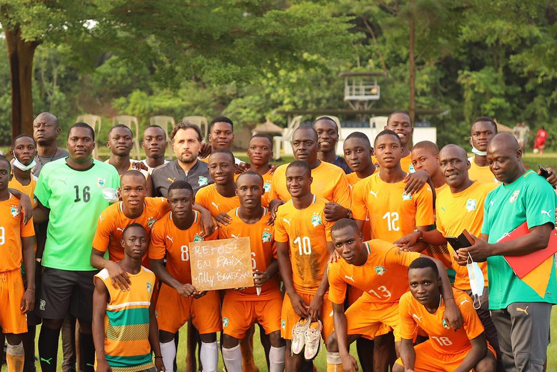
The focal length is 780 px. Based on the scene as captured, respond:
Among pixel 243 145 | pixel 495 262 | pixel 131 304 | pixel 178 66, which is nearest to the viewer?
pixel 495 262

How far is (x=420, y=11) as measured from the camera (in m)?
20.9

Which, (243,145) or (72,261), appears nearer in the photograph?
(72,261)

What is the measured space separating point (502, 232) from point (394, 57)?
135ft

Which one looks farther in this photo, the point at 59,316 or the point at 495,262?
the point at 59,316

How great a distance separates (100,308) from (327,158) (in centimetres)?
246

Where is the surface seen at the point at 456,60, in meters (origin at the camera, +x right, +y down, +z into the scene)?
(10.29, -7.22, 45.63)

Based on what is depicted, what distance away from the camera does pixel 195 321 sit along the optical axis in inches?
275

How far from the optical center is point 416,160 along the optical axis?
659 cm

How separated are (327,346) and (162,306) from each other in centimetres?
164

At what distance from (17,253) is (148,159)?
5.82 ft

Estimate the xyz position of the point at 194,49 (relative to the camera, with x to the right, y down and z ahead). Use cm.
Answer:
(-215, -348, 1986)

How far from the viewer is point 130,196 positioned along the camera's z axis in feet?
21.1

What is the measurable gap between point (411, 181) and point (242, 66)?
14154mm

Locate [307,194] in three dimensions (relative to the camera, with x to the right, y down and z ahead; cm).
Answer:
(24, 7, 646)

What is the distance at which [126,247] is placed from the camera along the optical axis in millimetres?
6458

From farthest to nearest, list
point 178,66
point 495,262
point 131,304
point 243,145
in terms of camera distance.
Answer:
point 243,145 → point 178,66 → point 131,304 → point 495,262

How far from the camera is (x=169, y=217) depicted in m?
6.90

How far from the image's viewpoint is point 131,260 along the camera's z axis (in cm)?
655

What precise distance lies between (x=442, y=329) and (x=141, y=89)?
43.8 meters

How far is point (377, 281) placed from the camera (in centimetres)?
615

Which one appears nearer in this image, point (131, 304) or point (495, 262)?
point (495, 262)

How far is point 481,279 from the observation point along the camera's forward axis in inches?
211
